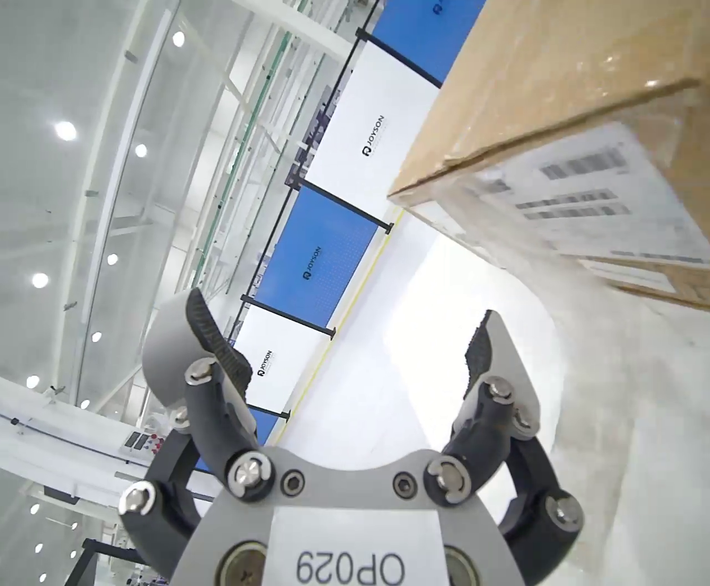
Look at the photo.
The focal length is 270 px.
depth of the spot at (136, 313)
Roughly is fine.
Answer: ~6.5 m
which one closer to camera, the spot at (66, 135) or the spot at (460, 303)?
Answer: the spot at (460, 303)
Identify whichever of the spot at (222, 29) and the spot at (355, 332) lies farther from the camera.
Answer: the spot at (222, 29)
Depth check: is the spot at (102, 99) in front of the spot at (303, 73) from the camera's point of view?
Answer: yes
